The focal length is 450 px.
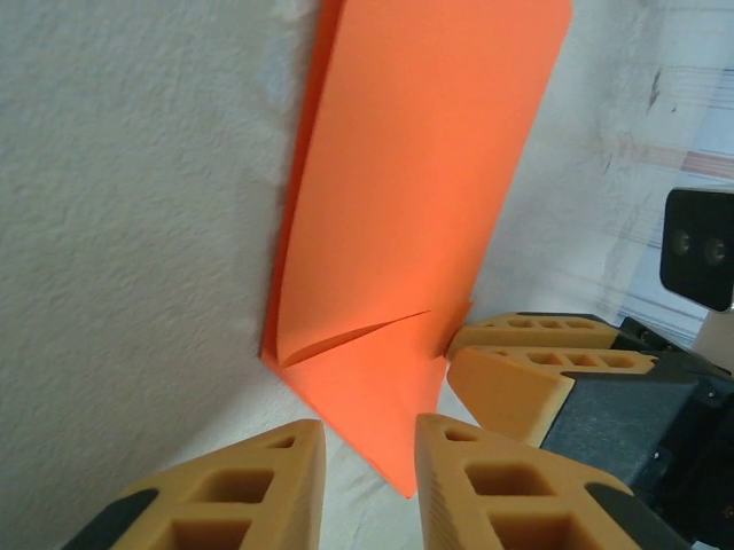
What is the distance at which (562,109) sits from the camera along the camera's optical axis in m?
0.179

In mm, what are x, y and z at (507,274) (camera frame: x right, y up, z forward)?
(65, -1, 199)

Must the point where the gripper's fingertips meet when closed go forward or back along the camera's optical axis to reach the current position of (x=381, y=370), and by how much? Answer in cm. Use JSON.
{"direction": "forward", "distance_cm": 4.6}

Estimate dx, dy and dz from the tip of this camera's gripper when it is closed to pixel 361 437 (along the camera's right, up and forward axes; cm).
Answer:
(-0.1, -1.9, 5.1)

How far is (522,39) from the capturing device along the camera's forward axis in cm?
13.2

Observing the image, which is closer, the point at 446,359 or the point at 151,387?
the point at 151,387

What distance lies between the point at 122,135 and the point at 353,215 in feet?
0.174

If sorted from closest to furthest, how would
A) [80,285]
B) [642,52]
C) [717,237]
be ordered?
[80,285] → [717,237] → [642,52]

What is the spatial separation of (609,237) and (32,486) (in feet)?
1.251

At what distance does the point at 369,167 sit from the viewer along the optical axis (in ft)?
0.333

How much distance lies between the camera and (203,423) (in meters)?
0.091

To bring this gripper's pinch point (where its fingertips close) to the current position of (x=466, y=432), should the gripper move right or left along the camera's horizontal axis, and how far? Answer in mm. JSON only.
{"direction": "right", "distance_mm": 18}

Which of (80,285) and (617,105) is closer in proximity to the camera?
(80,285)

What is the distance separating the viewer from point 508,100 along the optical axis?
13.9 centimetres

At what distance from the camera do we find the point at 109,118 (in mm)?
58

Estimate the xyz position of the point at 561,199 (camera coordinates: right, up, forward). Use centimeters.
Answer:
(9.9, 3.6, 22.1)

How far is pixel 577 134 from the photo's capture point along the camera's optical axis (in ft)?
0.669

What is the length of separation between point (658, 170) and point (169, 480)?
0.490 metres

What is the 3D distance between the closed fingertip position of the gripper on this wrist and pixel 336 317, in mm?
30

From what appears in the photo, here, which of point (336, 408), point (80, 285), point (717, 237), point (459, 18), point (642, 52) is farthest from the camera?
point (642, 52)

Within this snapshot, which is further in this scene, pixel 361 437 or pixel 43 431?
pixel 361 437

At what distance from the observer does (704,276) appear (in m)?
0.163

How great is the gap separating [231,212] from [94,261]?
23mm

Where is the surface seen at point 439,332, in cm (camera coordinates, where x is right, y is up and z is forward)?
(2.8, -2.2, 16.3)

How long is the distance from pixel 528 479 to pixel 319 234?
2.37 inches

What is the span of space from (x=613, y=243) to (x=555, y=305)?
126 mm

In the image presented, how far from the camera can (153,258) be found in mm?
70
